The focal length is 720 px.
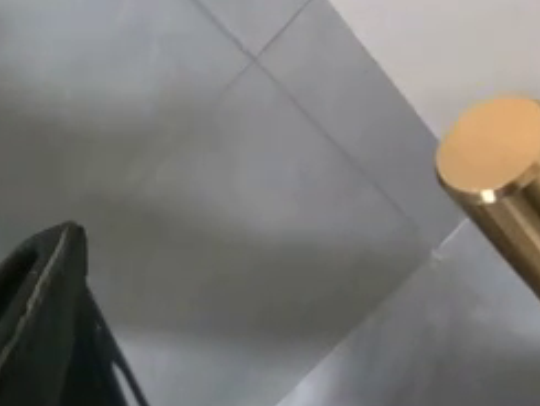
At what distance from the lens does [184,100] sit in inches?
26.15

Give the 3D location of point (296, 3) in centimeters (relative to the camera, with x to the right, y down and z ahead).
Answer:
(2.5, -16.9, 62.9)

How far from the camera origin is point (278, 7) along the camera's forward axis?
62.8 cm

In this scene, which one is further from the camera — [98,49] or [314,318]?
[314,318]

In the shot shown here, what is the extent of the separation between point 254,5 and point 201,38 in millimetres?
53

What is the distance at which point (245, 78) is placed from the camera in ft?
2.18

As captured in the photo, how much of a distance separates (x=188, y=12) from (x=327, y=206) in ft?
0.89

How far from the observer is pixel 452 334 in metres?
0.89

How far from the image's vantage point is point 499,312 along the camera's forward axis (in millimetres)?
863

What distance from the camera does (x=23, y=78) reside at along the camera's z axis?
0.61 meters

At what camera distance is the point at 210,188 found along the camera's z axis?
73.1 cm

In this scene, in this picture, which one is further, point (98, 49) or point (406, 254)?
point (406, 254)

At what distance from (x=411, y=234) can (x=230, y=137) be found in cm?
27.3

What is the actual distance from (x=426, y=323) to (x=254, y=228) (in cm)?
29.7

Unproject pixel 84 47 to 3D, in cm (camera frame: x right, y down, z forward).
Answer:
(-14.8, -12.5, 60.9)

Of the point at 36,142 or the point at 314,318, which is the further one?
the point at 314,318

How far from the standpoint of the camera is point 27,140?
648 millimetres

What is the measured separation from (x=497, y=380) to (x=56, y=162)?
546 mm

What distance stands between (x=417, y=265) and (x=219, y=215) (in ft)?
0.91

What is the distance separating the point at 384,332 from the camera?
948 millimetres

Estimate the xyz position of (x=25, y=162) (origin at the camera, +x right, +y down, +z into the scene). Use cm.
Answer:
(-21.6, -3.5, 66.1)
